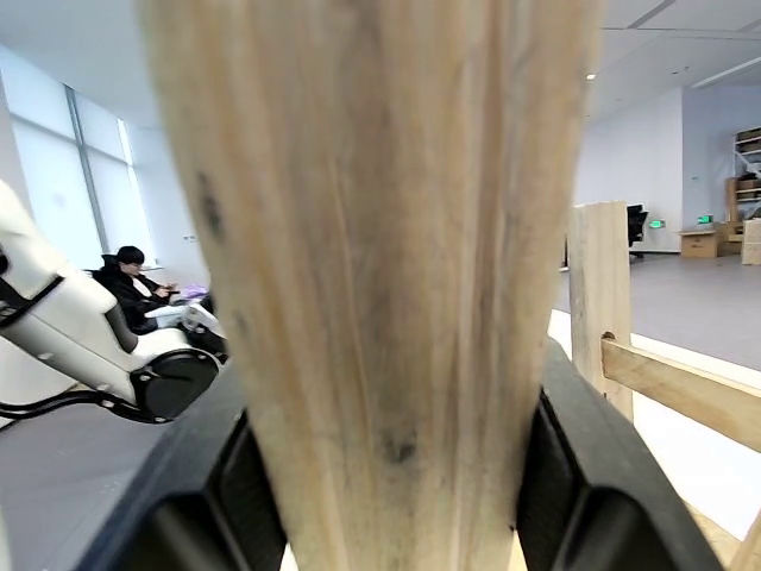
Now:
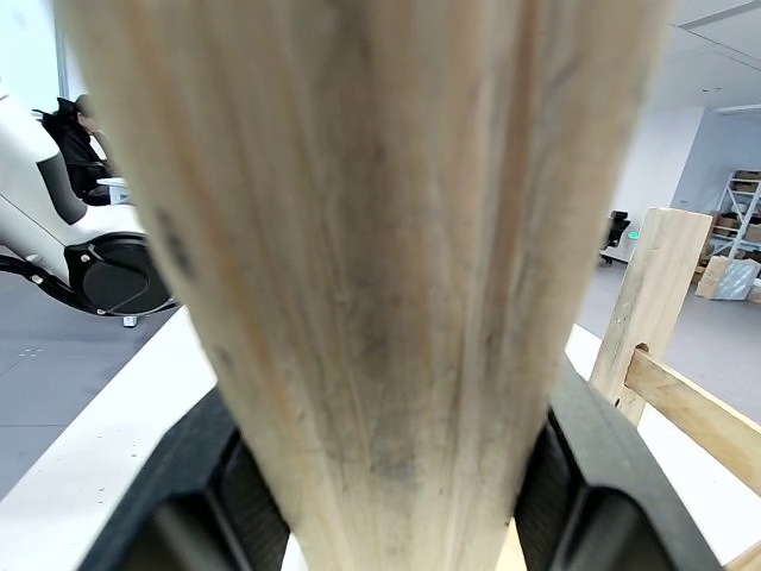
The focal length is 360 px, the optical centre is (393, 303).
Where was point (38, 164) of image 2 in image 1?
[105, 314]
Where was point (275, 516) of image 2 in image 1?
on the gripper
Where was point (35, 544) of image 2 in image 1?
out of view
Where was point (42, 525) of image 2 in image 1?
out of view
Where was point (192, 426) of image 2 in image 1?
on the gripper
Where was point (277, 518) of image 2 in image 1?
on the gripper
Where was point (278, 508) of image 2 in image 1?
on the gripper
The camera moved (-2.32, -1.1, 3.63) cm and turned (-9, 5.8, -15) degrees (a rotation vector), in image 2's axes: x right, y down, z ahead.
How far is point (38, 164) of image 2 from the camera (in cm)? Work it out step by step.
Same point in image 1: (105, 314)
Lens distortion: small
With the camera's turn undone = (105, 314) rotated by (9, -5.8, 15) degrees = (47, 166)
Disparity in x = 47 - 38 = 9 px, too small to triangulate
Depth ~ 23.7 cm
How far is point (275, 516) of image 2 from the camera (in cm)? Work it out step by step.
Same point in image 1: it moves with the camera, so can't triangulate
Depth ~ 6.7 cm
